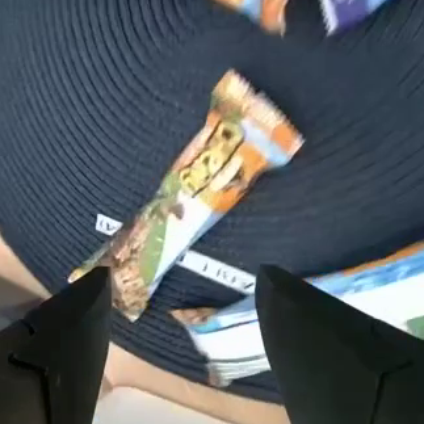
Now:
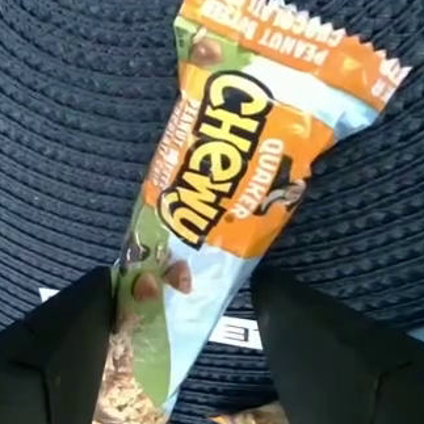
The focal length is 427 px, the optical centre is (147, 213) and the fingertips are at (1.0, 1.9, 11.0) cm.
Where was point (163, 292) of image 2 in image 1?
[168, 217]
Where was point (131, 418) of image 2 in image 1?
[128, 290]
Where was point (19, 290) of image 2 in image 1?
[85, 212]
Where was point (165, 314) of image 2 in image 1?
[166, 229]
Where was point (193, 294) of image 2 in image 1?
[183, 222]
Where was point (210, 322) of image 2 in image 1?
[187, 241]
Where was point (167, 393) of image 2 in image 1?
[153, 278]
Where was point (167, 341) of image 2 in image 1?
[162, 245]
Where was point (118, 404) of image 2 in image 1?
[124, 279]
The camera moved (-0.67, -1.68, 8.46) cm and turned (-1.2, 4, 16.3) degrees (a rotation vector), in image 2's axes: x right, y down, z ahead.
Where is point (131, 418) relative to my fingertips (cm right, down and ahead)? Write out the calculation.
In image 1: (128, 290)
Lens distortion: small
With the camera's turn undone = (128, 290) rotated by (1.2, -4, -16.3) degrees = (120, 288)
Shift in y = 288 - 418 = -130 px
Pixels from centre = 288 - 213 = 75 px
Depth = (focal length · move down - pixels from centre · move ahead) / shift = (427 · (-1.68) - 75 · 8.46) / (-130) = (-717.36 - 634.5) / (-130) = -1351.86 / (-130) = 10.4 cm
Right of the camera = (x - centre x) · depth / focal length = (131 - 147) · 10.4 / 427 = -0.4 cm
Down from the camera = (y - centre y) · depth / focal length = (418 - 213) · 10.4 / 427 = 5.0 cm
From the fingertips = (right, down, depth) - fingertips = (-0.4, 5.0, 10.4) - (1.0, 1.9, 11.0) = (-1.4, 3.1, -0.6) cm
Would closing now pinch that exact spot? no
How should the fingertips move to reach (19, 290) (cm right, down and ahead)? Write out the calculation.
In image 1: (85, 212)
Lens distortion: small
With the camera's turn undone = (85, 212) rotated by (1.2, -4, -16.3) degrees = (56, 225)
Shift in y = 225 - 290 = -65 px
Pixels from centre = 225 - 213 = 12 px
Depth = (focal length · move down - pixels from centre · move ahead) / shift = (427 · (-1.68) - 12 · 8.46) / (-65) = (-717.36 - 101.52) / (-65) = -818.88 / (-65) = 12.6 cm
Right of the camera = (x - centre x) · depth / focal length = (19 - 147) · 12.6 / 427 = -3.8 cm
Down from the camera = (y - centre y) · depth / focal length = (290 - 213) · 12.6 / 427 = 2.3 cm
From the fingertips = (right, down, depth) - fingertips = (-3.8, 2.3, 12.6) - (1.0, 1.9, 11.0) = (-4.8, 0.4, 1.6) cm
Would closing now pinch that exact spot? maybe
